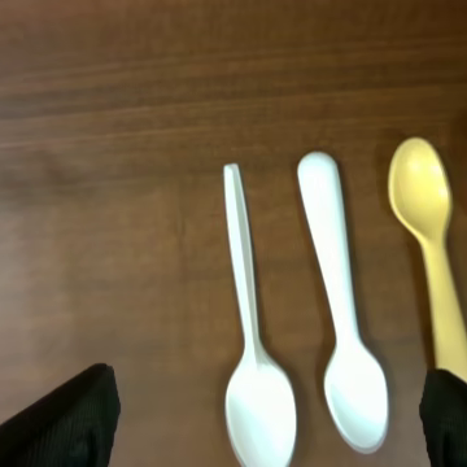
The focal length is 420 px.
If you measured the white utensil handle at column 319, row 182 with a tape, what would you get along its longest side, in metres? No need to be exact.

0.10 m.

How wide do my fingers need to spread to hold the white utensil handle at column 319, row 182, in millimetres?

Just about 18 mm.

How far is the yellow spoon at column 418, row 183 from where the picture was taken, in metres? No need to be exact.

0.23 m from the camera.

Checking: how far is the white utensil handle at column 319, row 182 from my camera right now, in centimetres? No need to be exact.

About 23 cm.

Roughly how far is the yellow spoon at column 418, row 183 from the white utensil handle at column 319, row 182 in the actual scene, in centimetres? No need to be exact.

About 5 cm, straight-line.

